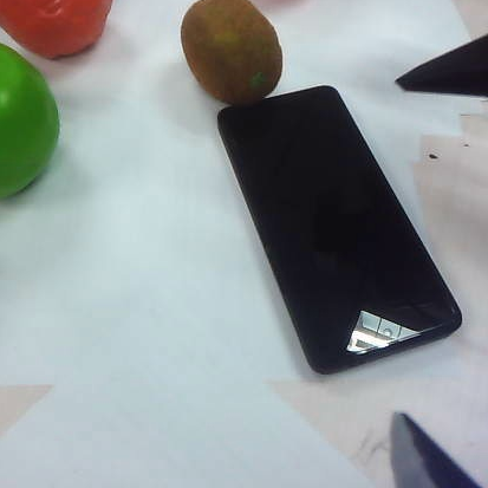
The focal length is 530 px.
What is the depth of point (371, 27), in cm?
38.6
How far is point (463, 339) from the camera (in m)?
0.270
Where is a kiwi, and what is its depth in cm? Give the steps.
Location: (231, 44)
Edges: (190, 69), (273, 27)
Span in pixels = sqrt((273 - 190)**2 + (69 - 27)**2) = 93 px
Real span ~ 5.4 cm
Distance = focal length * real span / span in pixels = 530 * 5.4 / 93 = 30.8 cm
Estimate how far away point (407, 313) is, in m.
0.266
